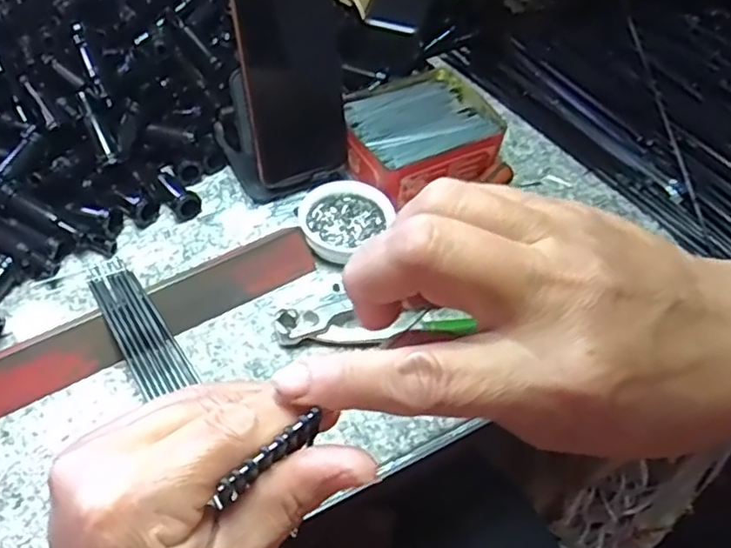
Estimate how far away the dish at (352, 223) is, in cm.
51.2
